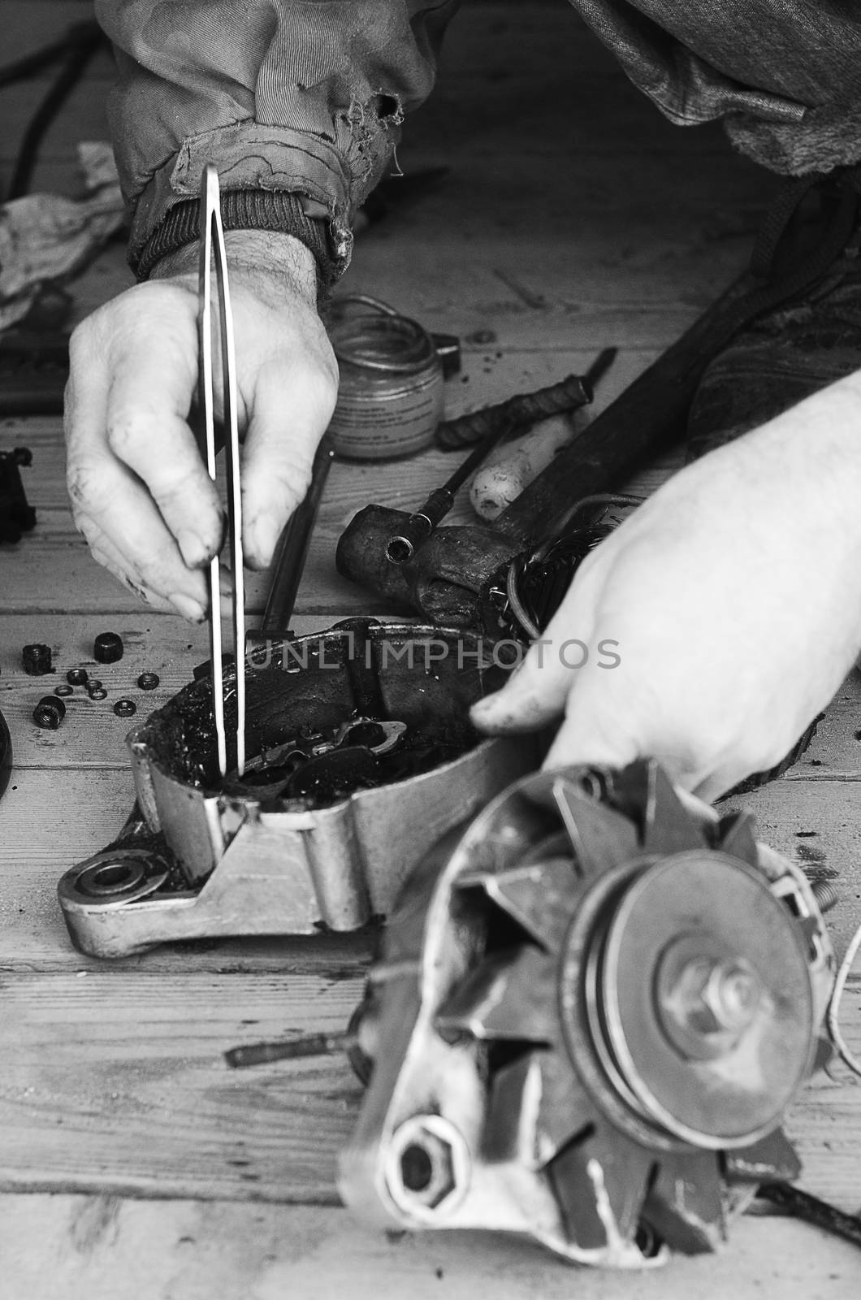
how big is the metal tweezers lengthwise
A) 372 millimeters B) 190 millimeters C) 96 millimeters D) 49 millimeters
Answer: B
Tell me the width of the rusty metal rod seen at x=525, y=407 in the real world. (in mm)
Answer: 14 millimeters
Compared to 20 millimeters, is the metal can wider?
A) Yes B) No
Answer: A
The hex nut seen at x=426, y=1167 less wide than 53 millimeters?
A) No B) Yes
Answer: B
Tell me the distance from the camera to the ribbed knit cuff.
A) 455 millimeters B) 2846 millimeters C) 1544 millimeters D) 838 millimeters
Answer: D
